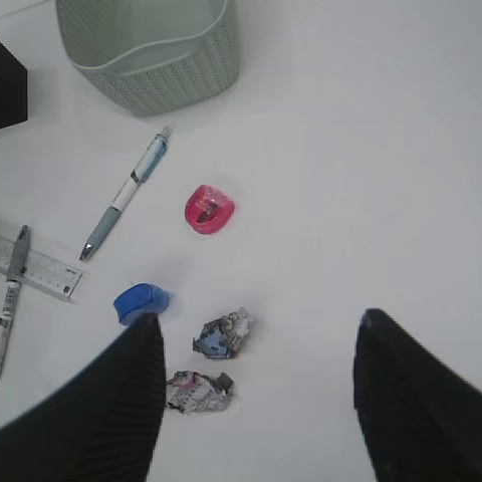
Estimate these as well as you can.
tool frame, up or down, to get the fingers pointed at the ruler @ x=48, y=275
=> down
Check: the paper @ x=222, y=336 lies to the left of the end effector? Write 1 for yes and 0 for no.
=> 1
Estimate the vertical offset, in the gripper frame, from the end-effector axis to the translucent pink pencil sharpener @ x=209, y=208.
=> 9.3 cm down
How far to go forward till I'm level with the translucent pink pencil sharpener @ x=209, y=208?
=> about 29.7 cm
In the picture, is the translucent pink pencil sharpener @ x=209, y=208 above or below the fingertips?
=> above
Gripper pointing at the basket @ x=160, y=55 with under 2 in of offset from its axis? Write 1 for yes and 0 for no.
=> 0
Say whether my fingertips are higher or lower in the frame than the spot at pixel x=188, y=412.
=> higher
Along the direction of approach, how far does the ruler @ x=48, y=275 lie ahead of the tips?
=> about 29.8 cm
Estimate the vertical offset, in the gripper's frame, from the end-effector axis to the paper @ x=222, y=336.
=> 17.1 cm down
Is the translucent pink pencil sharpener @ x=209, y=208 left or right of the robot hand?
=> left
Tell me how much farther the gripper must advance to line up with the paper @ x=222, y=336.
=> about 21.9 cm
